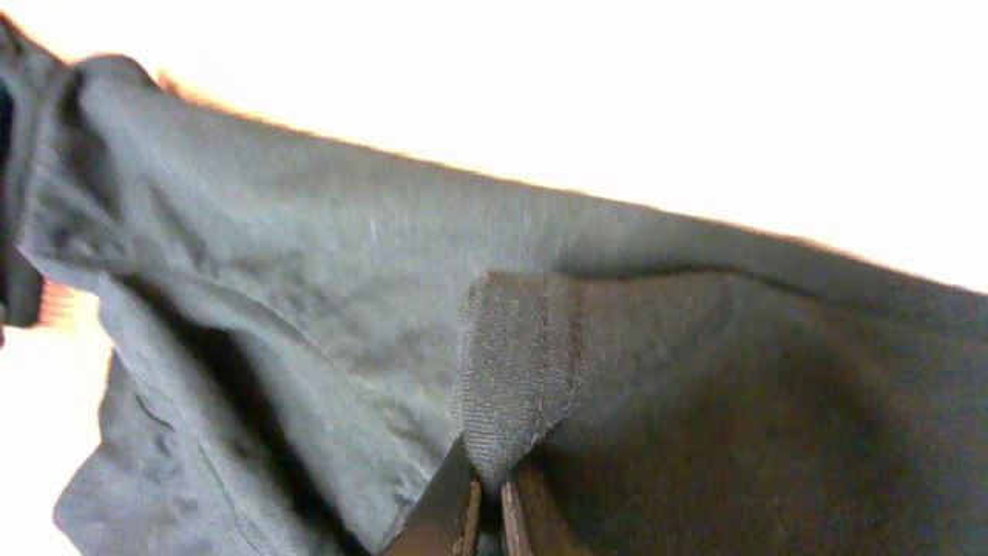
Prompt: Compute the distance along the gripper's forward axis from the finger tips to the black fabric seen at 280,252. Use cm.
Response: 11.0 cm

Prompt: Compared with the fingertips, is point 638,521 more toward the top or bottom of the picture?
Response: bottom

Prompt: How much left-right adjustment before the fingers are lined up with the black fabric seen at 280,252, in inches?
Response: left 3.3 in

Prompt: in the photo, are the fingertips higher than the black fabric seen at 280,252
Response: no

